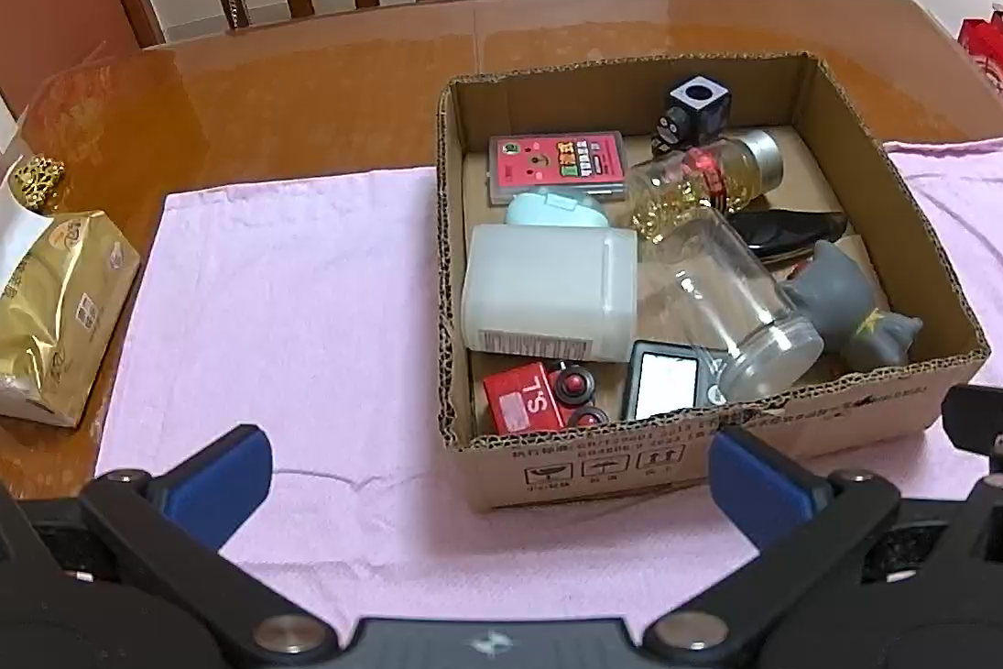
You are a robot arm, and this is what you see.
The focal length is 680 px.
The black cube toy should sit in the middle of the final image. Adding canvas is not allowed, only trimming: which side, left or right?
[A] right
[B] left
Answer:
B
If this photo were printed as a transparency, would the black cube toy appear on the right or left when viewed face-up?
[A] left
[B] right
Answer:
B
